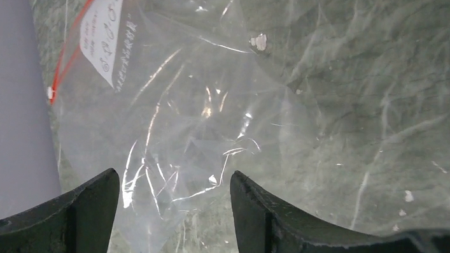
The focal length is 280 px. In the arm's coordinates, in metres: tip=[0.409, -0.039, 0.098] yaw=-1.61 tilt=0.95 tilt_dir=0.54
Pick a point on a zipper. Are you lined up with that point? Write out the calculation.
Zipper: pixel (72, 59)
Going straight down, the gripper lands at: (244, 152)
Error right in the image ≈ -0.236 m
Error up in the image ≈ 0.090 m
Image right, in the arm's axes = (cos(yaw), sin(yaw)) = (cos(-1.61), sin(-1.61)) = (-0.039, -0.999)
Image up, in the arm's axes = (-sin(yaw), cos(yaw)) = (0.999, -0.039)
Move = error right × image right + error up × image up = -0.236 × (-0.039, -0.999) + 0.090 × (0.999, -0.039) = (0.099, 0.232) m
Goal = tip + move = (0.409, -0.039) + (0.099, 0.232) = (0.508, 0.193) m
Distance to move = √(0.099² + 0.232²) = 0.252 m
Lined up (within 0.02 m)? 0.252 ≥ 0.02, so no
